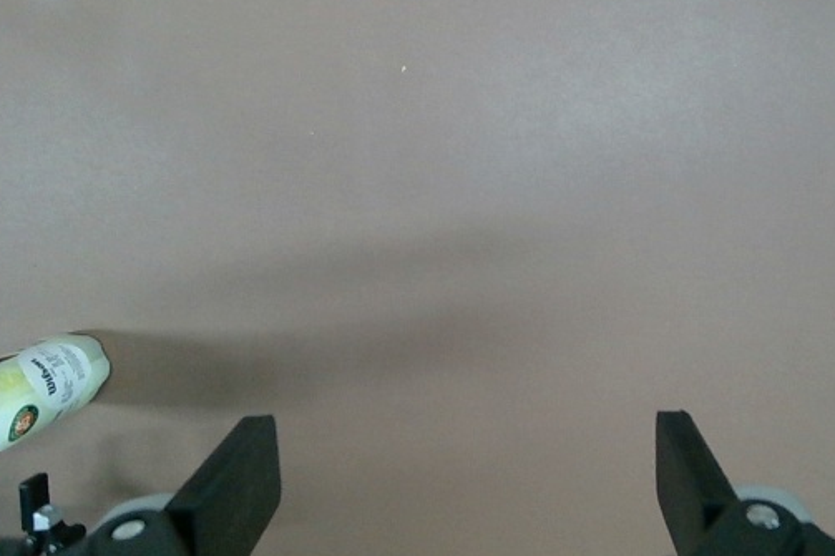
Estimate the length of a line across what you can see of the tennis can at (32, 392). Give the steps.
Physical size ~ 6.5 cm
Endpoints: (14, 355), (48, 423)
Size in the image = sqrt((48 - 14)**2 + (423 - 355)**2) = 76 px
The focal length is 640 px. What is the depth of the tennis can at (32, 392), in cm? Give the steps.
Distance = focal length * physical size / size in the image = 640 * 6.5 / 76 = 54.7 cm
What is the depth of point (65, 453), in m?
0.637
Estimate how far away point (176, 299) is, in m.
0.625
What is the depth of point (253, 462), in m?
0.137
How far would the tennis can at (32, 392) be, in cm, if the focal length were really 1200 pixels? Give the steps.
Distance = focal length * physical size / size in the image = 1200 * 6.5 / 76 = 102.6 cm
